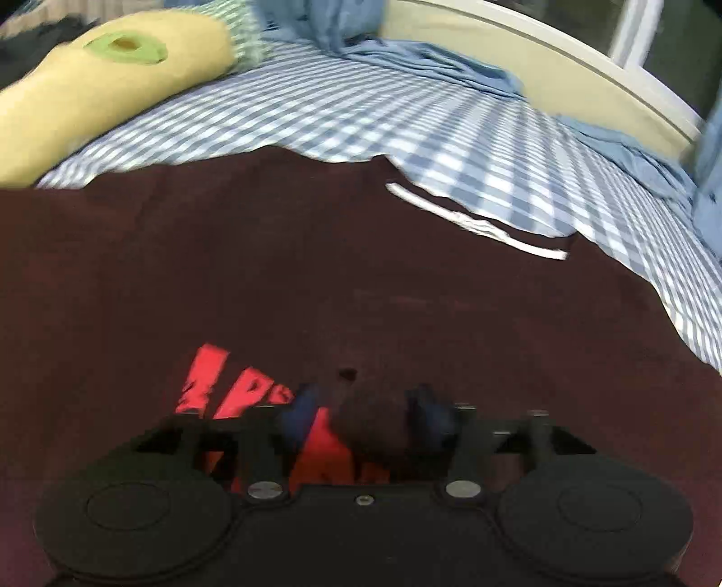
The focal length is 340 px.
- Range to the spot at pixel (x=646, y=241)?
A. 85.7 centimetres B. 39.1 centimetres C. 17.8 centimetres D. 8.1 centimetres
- B.
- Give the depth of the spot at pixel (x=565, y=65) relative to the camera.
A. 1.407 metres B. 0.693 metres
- B.
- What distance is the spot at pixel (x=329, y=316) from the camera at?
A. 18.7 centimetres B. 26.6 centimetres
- A.
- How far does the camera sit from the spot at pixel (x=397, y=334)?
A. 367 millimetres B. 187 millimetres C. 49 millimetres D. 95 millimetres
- B.
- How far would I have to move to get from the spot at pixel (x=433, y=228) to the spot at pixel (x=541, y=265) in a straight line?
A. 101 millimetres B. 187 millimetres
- A.
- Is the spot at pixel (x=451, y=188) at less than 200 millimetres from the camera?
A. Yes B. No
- B.
